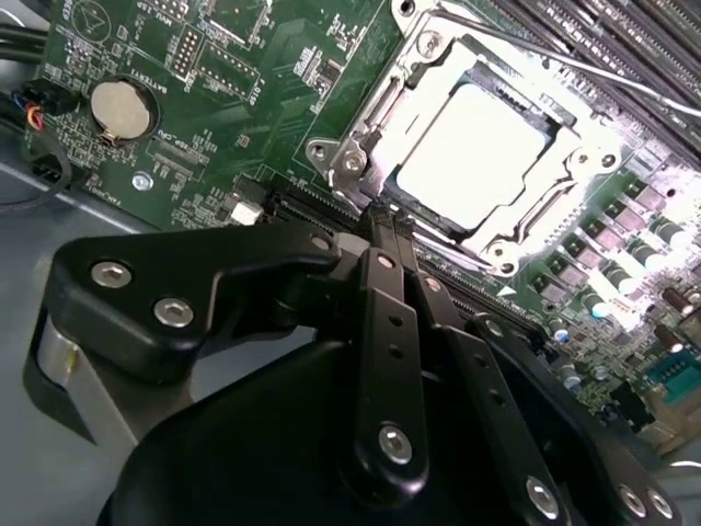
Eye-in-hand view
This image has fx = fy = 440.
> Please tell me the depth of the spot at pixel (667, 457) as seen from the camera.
20.2 cm
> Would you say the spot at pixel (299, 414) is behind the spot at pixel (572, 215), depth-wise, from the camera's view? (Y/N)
N
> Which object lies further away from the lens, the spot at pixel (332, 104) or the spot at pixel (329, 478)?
the spot at pixel (332, 104)
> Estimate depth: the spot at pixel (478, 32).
13.9 cm
